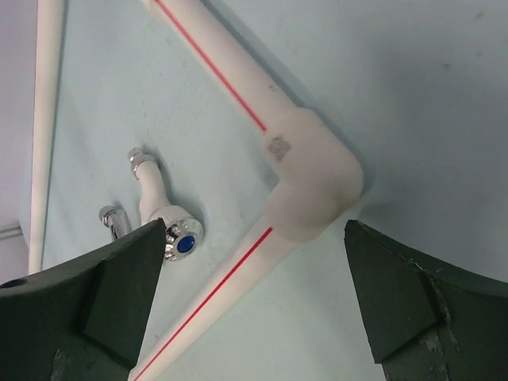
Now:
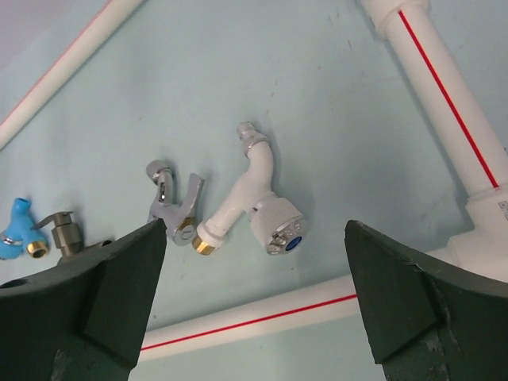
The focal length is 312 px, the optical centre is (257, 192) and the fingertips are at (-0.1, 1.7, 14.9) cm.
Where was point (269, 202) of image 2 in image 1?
[161, 211]
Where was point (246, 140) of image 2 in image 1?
[133, 164]
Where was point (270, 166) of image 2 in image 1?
[159, 181]
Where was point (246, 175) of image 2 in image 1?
[142, 195]
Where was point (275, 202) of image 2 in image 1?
[164, 210]
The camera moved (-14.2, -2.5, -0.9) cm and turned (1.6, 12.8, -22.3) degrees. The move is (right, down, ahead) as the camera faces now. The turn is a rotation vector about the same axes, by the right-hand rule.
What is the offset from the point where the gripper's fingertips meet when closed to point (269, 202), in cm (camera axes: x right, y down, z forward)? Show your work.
In image 1: (161, 211)
Lens distortion: small
With the camera's turn undone = (161, 211) rotated by (-1.6, -12.8, 22.3) degrees = (78, 166)
Shift in x = 78 - 269 = -191 px
Pixels from centre = 78 - 257 = -179 px
Depth = (focal length * move right - pixels from centre * move ahead) / shift = (312 * (-14.2) - (-179) * (-0.9)) / (-191) = (-4430.4 - 161.1) / (-191) = -4591.5 / (-191) = 24.0 cm
Right of the camera = (x - centre x) * depth / focal length = (269 - 257) * 24.0 / 312 = 0.9 cm
Down from the camera = (y - centre y) * depth / focal length = (202 - 192) * 24.0 / 312 = 0.8 cm
From the fingertips = (right, down, depth) - fingertips = (0.9, 0.8, 24.0) - (-0.1, 1.7, 14.9) = (1.0, -0.9, 9.1) cm
If I closed now, would that point be between the fingertips? no
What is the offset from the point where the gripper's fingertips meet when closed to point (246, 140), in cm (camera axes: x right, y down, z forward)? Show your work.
In image 1: (133, 164)
Lens distortion: small
With the camera's turn undone = (133, 164) rotated by (-1.6, -12.8, 22.3) degrees = (67, 105)
Shift in x = 67 - 246 = -179 px
Pixels from centre = 67 - 257 = -190 px
Depth = (focal length * move right - pixels from centre * move ahead) / shift = (312 * (-14.2) - (-190) * (-0.9)) / (-179) = (-4430.4 - 171) / (-179) = -4601.4 / (-179) = 25.7 cm
Right of the camera = (x - centre x) * depth / focal length = (246 - 257) * 25.7 / 312 = -0.9 cm
Down from the camera = (y - centre y) * depth / focal length = (140 - 192) * 25.7 / 312 = -4.3 cm
From the fingertips = (right, down, depth) - fingertips = (-0.9, -4.3, 25.7) - (-0.1, 1.7, 14.9) = (-0.8, -6.0, 10.8) cm
If I closed now, would that point be between the fingertips? no
